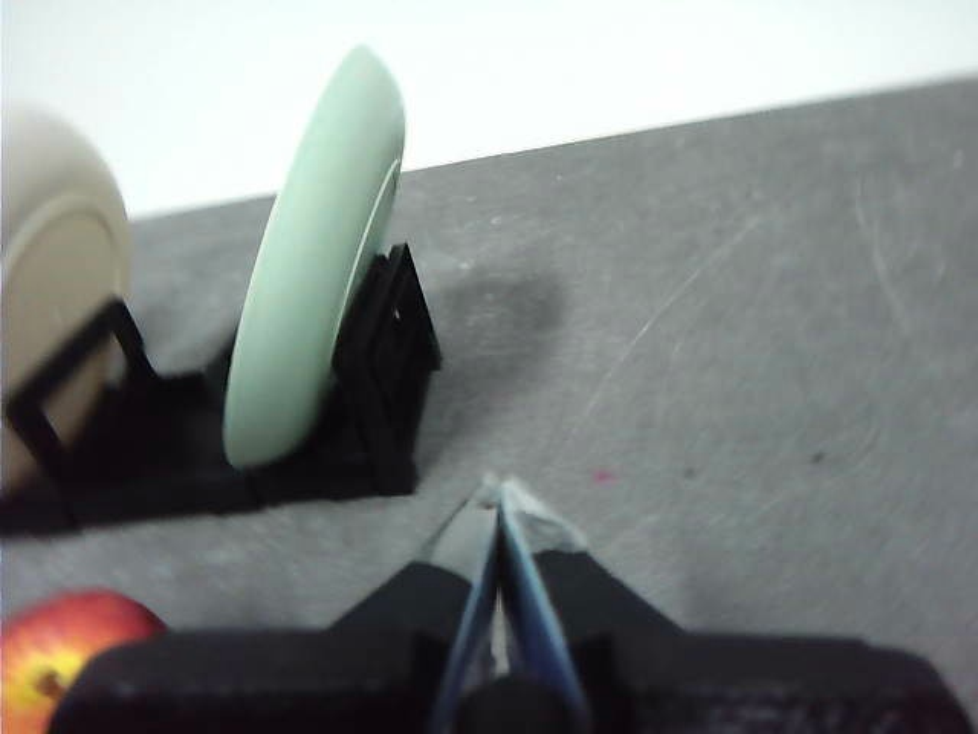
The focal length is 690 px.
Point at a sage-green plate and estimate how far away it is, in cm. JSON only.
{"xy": [324, 230], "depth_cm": 24.6}
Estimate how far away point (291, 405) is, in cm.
27.2
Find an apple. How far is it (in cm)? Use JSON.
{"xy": [52, 638], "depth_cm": 21.2}
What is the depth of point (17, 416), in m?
0.324
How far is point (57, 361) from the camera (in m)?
0.353
